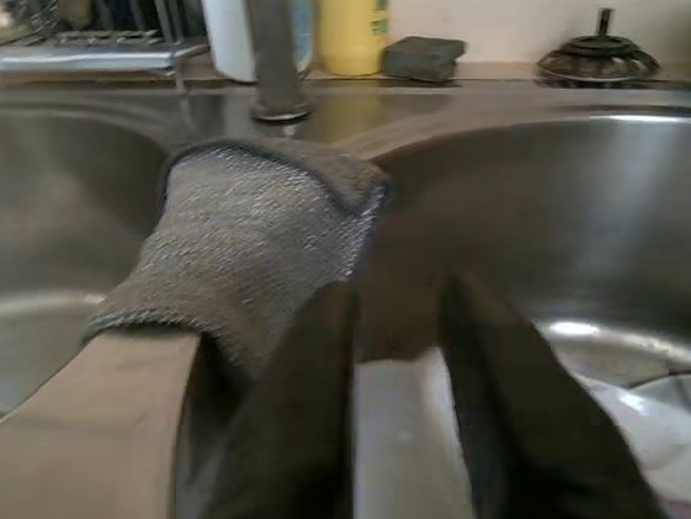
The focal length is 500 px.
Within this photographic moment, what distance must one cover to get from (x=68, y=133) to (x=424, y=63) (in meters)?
0.243

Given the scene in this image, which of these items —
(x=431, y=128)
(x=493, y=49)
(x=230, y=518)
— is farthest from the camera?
(x=493, y=49)

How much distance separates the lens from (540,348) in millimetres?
70

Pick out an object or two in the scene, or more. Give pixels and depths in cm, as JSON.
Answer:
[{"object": "grey cloth", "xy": [256, 237], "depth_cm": 19.0}]

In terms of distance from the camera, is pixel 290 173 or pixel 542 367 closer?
pixel 542 367

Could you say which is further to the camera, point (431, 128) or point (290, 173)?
point (431, 128)

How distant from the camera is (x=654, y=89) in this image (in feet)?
1.003

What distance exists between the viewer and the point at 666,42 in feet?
1.100

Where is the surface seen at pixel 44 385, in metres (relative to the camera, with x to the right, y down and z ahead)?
(-0.077, 0.032, 0.128)

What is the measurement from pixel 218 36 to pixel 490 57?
7.58 inches

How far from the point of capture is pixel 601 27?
0.323 m

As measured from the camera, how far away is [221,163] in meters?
0.238

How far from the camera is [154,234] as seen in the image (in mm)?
194

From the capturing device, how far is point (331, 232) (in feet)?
0.711

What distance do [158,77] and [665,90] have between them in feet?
1.094

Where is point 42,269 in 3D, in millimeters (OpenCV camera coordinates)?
(-228, 7, 374)

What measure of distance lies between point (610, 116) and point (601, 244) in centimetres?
7.5

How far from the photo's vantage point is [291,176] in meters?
0.225
